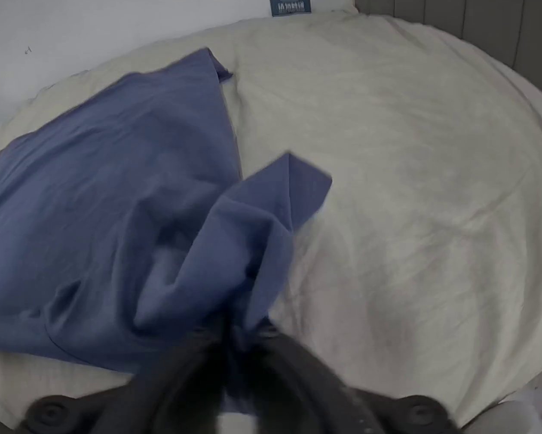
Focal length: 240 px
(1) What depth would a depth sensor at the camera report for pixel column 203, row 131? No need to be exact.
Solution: 216 millimetres
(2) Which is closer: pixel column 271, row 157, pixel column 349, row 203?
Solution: Pixel column 349, row 203
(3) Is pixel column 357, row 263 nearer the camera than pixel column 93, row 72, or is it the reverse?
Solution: Pixel column 357, row 263
